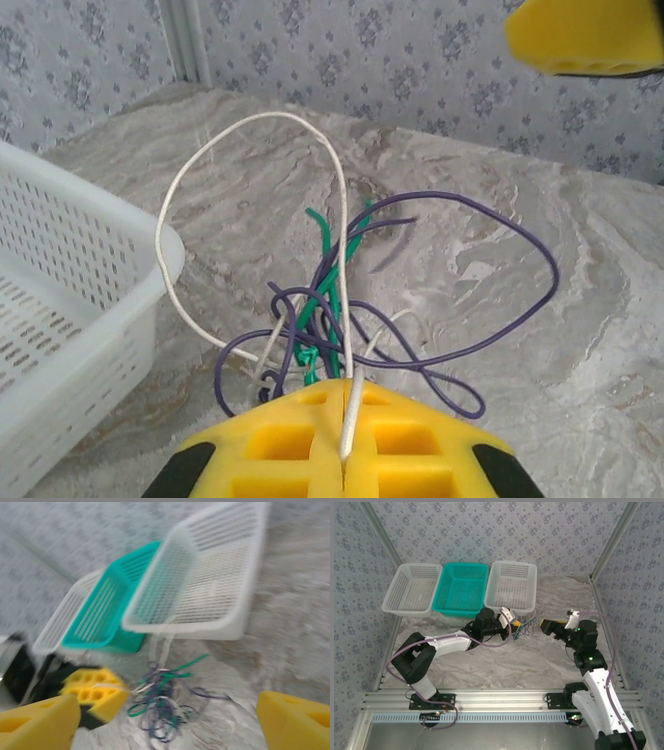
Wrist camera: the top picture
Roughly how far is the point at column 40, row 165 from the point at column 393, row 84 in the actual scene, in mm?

462

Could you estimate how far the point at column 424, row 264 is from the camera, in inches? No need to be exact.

14

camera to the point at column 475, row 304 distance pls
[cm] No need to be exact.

33

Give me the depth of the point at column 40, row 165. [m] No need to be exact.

0.26

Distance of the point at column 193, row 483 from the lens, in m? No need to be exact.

0.05

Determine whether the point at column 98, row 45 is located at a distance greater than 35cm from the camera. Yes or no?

Yes

